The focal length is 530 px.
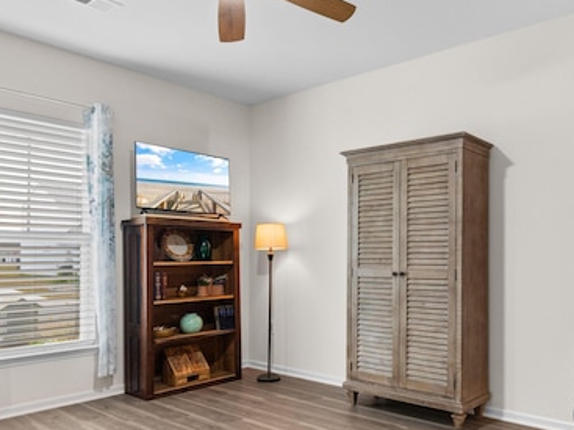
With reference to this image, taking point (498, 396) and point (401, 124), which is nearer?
point (498, 396)

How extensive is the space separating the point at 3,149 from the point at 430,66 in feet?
10.6

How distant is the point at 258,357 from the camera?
545 centimetres

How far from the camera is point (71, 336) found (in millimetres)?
4368

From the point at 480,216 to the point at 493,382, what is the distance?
1.19 metres

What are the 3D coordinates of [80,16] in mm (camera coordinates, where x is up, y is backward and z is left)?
(1303, -3803, 1341)

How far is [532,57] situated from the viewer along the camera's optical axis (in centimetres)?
352

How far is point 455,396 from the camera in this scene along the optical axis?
130 inches

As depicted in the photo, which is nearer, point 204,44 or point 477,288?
point 477,288

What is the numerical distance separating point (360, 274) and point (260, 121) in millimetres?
2327

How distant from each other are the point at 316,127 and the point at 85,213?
83.8 inches

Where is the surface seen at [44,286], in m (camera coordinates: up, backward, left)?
(-0.56, -4.26, 1.83)

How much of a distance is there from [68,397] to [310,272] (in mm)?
2225

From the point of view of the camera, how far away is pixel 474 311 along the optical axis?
344cm

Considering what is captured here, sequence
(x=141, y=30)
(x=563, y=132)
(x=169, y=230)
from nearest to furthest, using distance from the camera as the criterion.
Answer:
1. (x=563, y=132)
2. (x=141, y=30)
3. (x=169, y=230)

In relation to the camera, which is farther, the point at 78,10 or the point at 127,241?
the point at 127,241

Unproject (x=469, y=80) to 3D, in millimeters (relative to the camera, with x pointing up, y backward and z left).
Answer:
(1000, -3858, -1371)

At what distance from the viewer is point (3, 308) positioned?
159 inches

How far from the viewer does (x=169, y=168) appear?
4.86 meters

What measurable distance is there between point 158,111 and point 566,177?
349 cm

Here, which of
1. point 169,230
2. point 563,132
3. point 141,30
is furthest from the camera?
point 169,230

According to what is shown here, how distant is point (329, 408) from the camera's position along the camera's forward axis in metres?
3.87

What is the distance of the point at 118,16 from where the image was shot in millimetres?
3780
